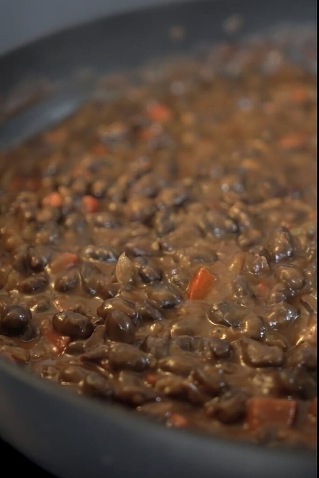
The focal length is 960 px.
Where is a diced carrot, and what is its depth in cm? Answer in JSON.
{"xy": [271, 412], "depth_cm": 25.3}
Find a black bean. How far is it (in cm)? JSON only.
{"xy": [130, 358], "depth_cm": 26.4}
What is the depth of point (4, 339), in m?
0.282
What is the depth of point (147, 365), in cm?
26.7
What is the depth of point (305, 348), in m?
0.270
